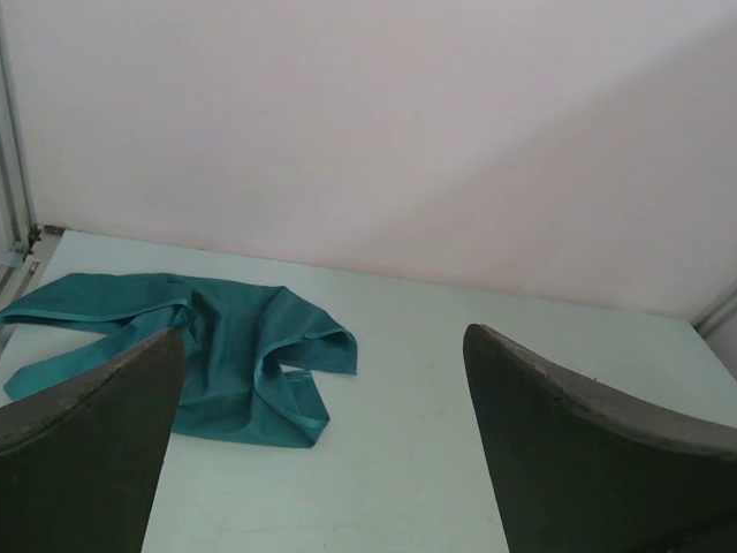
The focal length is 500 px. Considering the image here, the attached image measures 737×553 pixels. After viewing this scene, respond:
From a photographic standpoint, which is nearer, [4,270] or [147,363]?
[147,363]

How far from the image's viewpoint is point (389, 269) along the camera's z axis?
2.659 ft

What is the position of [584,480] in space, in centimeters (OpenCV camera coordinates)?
(3.5, 3.3, 8.3)

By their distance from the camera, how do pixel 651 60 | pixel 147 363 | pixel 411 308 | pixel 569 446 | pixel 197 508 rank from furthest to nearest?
pixel 411 308 > pixel 651 60 > pixel 197 508 > pixel 147 363 > pixel 569 446

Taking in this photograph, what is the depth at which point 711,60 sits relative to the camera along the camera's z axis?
25.48 inches

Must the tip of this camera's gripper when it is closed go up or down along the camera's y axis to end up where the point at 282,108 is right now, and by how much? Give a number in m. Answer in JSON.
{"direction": "up", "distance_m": 0.227}

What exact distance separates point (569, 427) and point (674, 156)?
2.573 ft

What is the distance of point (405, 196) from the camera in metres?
0.721

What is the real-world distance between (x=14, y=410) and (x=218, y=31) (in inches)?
22.00

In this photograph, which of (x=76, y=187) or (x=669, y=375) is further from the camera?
(x=669, y=375)

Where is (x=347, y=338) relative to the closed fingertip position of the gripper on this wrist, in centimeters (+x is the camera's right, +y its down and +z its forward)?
(-1.6, 6.5, 52.6)

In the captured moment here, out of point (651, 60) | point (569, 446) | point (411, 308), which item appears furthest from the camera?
point (411, 308)

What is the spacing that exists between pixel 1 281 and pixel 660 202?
95.6cm

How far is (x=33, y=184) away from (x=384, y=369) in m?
0.534

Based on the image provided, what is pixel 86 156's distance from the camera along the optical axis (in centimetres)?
61.4

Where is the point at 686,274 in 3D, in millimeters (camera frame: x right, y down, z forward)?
(556, -3, 912)

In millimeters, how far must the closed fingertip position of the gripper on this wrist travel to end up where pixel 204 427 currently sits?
423

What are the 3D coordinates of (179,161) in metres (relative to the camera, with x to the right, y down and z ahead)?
(-0.251, -0.152, 0.636)

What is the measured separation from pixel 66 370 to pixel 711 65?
0.838 metres

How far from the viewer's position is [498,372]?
4.85 inches

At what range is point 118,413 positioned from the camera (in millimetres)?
99

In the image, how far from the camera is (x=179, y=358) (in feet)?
0.465

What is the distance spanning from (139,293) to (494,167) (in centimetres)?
50.6

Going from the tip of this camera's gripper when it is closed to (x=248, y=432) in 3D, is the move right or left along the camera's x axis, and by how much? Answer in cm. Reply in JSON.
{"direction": "left", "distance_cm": 11.3}

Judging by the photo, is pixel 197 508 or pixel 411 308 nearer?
pixel 197 508

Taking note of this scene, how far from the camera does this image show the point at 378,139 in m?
0.655

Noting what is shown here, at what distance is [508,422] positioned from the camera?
0.116 m
